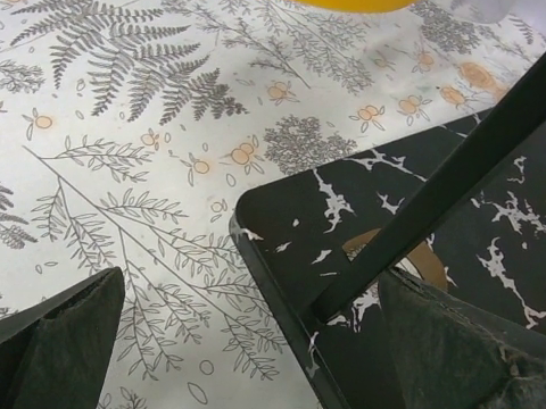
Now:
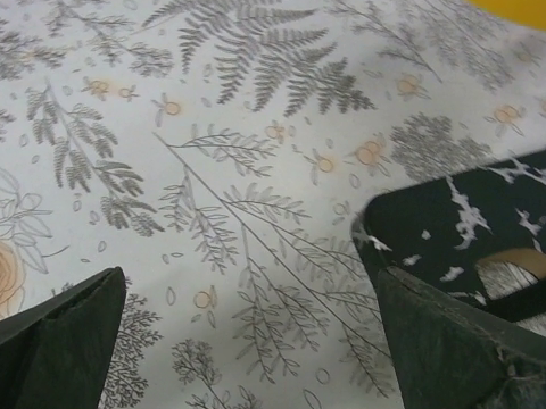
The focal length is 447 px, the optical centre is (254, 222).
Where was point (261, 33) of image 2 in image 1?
[134, 49]
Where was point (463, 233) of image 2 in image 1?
[331, 218]
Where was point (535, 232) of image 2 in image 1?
[394, 212]
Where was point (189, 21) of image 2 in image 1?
[60, 38]
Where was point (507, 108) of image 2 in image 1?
[369, 107]
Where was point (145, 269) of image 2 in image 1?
[16, 281]
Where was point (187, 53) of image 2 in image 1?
[58, 69]
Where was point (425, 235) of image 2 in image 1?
[296, 223]
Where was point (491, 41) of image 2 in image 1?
[352, 50]
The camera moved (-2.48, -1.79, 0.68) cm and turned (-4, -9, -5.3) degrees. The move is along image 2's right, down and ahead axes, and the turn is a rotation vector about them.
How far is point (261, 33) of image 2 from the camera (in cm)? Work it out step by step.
Match in image 1: (134, 49)
Lens distortion: small
With the camera's turn undone = (134, 49) rotated by (4, 9, 5.3) degrees = (222, 10)
Shift in x = 222 − 261 = -39 px
Pixels from centre = 222 − 254 = -32 px
Depth = (focal length × move right − pixels from centre × move ahead) / shift = (447 × (-2.48) − (-32) × 0.68) / (-39) = (-1108.56 − (-21.76)) / (-39) = -1086.8 / (-39) = 27.9 cm
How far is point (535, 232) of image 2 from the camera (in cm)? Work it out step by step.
Match in image 1: (394, 212)
Lens distortion: small
With the camera's turn undone = (394, 212) rotated by (4, 9, 5.3) degrees = (478, 196)
Shift in x = 478 − 535 = -57 px
Pixels from centre = 478 − 254 = 224 px
Depth = (focal length × move right − pixels from centre × move ahead) / shift = (447 × (-2.48) − 224 × 0.68) / (-57) = (-1108.56 − 152.32) / (-57) = -1260.88 / (-57) = 22.1 cm
